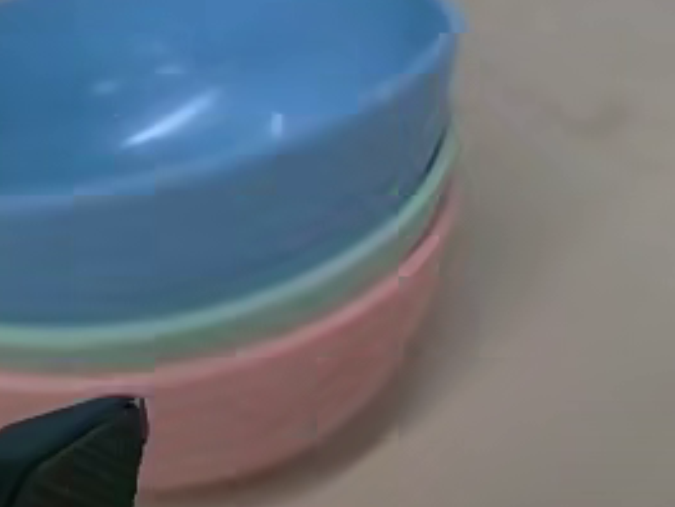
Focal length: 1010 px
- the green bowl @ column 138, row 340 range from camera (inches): 7
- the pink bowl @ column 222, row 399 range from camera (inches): 7
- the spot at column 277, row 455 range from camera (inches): 8
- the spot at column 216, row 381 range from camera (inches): 7
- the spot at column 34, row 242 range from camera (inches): 6
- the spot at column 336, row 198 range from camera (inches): 7
